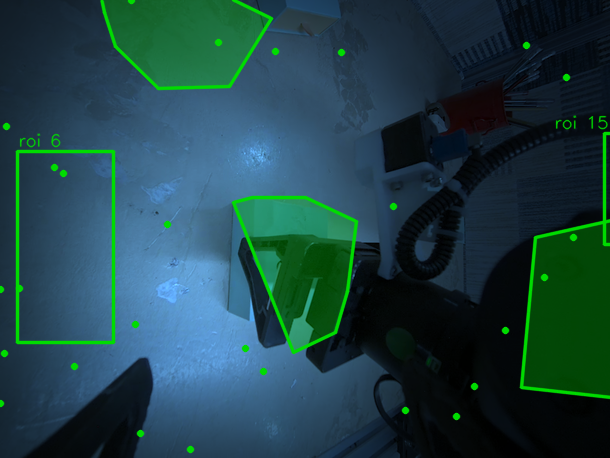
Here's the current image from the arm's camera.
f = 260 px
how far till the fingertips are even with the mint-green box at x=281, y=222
133 mm
